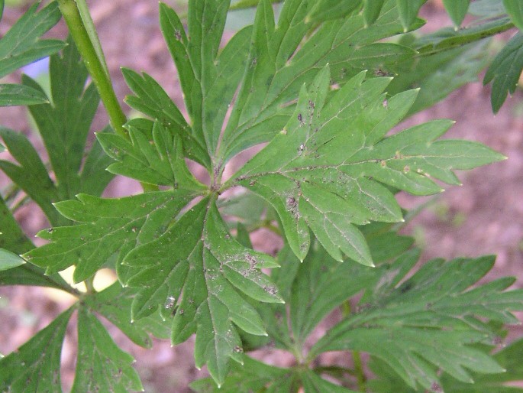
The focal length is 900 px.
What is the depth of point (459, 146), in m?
0.20
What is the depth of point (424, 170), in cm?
19.9
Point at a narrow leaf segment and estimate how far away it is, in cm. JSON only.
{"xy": [352, 164], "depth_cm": 20.5}
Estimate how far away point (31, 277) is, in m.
0.25
